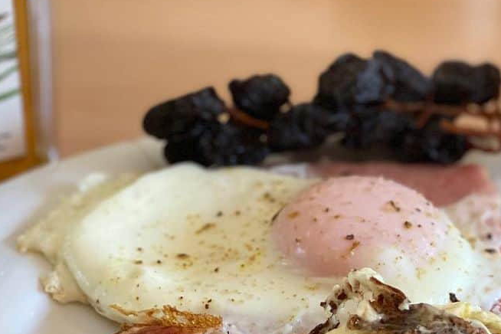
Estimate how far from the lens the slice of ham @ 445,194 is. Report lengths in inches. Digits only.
16.5
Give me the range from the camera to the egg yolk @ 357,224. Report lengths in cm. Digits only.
38.8
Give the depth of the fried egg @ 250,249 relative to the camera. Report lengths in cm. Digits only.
39.3
